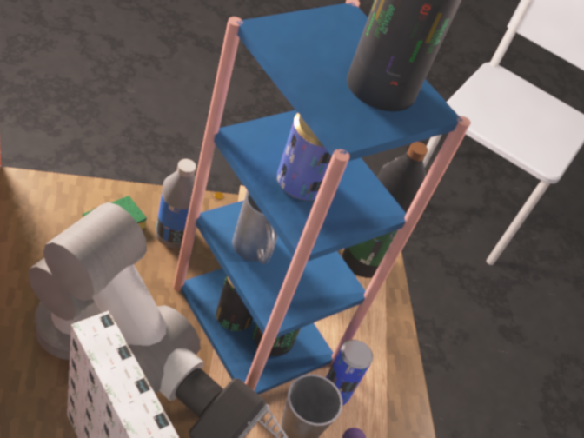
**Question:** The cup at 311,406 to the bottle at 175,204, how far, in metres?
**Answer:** 0.41

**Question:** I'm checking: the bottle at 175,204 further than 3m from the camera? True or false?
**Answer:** false

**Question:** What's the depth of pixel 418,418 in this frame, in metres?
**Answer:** 1.34

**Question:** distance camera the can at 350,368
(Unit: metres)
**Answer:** 1.22

